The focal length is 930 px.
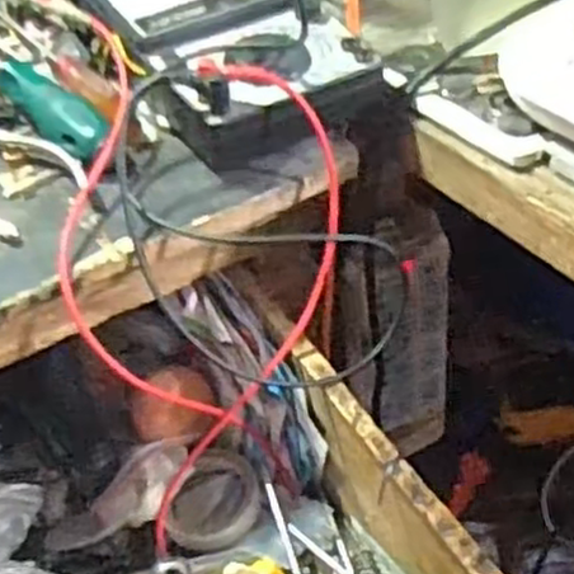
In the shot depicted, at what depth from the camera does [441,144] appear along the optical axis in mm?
508

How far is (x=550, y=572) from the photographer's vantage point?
2.370 feet

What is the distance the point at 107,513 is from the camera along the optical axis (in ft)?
1.74

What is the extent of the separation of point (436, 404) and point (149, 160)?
32.7cm

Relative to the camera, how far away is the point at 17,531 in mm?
534

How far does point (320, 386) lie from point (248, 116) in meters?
0.15

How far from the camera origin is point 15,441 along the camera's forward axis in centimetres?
56.3

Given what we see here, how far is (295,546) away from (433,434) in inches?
10.18

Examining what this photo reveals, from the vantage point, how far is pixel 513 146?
485mm

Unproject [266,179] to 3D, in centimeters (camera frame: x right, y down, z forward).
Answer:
(-1.0, -5.6, 50.0)

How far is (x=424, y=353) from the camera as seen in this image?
700mm

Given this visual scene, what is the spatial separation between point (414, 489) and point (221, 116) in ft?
0.69

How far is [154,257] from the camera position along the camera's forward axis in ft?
1.55

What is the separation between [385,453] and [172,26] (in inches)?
10.22

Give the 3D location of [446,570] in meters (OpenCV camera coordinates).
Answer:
(0.077, 0.137, 0.438)

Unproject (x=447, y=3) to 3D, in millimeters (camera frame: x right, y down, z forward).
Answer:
(94, -164, 545)

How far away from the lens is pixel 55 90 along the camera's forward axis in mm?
524

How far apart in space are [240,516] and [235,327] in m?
0.11

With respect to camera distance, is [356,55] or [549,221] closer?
[549,221]
